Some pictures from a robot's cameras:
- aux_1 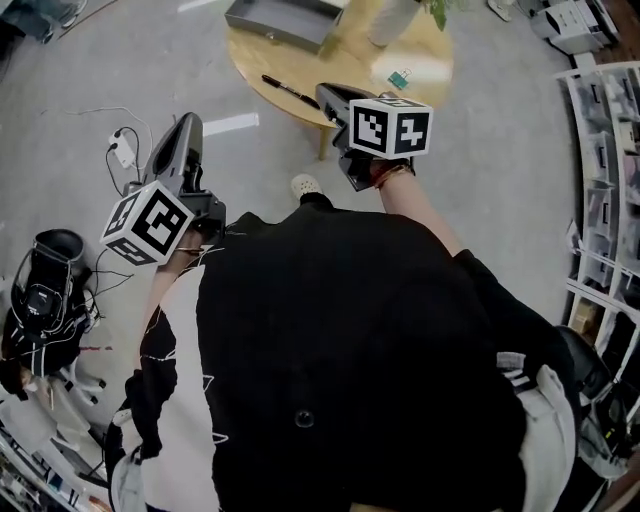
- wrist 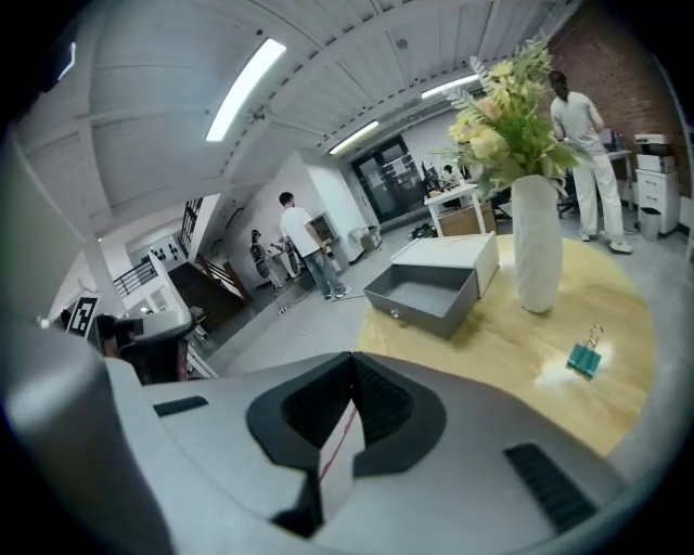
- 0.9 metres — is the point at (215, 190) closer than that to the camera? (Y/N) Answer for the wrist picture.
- N
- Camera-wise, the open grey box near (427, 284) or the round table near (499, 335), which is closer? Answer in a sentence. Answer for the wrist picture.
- Pretty sure it's the round table.
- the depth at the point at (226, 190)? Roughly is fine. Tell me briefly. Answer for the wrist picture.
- Estimated at 2.5 metres.
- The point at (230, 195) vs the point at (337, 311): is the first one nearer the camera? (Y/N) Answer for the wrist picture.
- N
